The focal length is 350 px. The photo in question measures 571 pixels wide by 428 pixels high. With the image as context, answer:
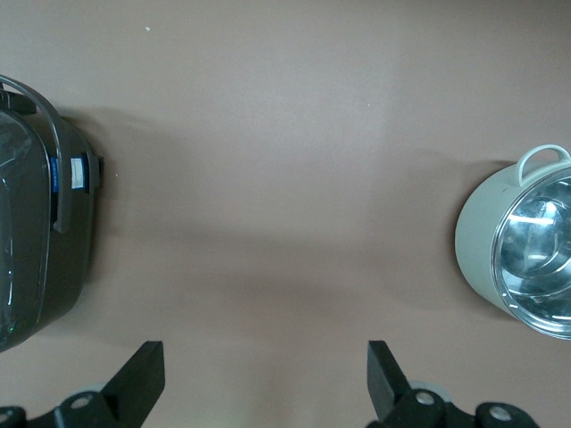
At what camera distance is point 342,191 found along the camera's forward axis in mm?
580

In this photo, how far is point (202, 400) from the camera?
646 millimetres

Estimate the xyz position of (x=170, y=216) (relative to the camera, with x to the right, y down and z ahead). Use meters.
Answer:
(-0.202, -0.003, 0.594)

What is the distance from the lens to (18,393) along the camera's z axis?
655 millimetres

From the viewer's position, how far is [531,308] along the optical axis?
49.3 centimetres

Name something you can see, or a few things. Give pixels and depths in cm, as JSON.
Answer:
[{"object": "pot", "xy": [522, 255], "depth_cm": 53.8}, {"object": "large black cooker", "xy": [32, 214], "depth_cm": 43.3}]

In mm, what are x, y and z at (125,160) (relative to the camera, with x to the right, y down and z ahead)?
(-275, -98, 581)

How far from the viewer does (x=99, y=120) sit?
572 millimetres

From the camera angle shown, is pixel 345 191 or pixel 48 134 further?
pixel 345 191

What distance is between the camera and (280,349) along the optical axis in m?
0.625

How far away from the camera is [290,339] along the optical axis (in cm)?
62.2

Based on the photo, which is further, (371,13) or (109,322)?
(109,322)

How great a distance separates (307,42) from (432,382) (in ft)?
2.063

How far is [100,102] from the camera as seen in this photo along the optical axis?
0.568 metres

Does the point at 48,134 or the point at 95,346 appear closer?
the point at 48,134

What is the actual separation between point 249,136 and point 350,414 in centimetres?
53.7

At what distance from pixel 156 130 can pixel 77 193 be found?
162 mm

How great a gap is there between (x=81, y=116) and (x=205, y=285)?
35.3 cm
